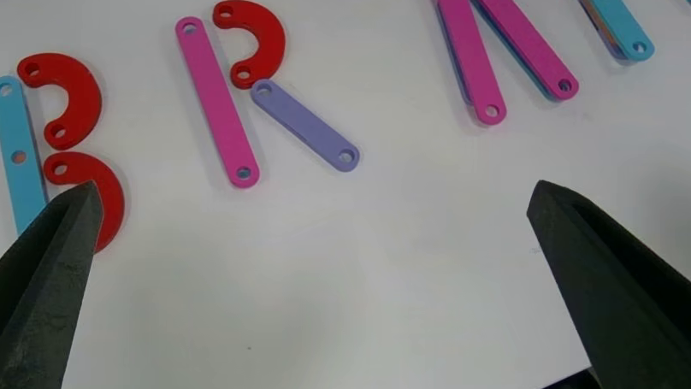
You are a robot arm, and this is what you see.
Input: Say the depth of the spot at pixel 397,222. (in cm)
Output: around 35.6 cm
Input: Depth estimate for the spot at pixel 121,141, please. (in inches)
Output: around 13.8 in
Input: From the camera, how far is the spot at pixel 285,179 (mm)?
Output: around 356 mm
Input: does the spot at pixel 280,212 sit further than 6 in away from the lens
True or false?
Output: true
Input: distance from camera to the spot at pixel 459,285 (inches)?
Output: around 13.7 in
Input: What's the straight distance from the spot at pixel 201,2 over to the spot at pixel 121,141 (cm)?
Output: around 12.1 cm
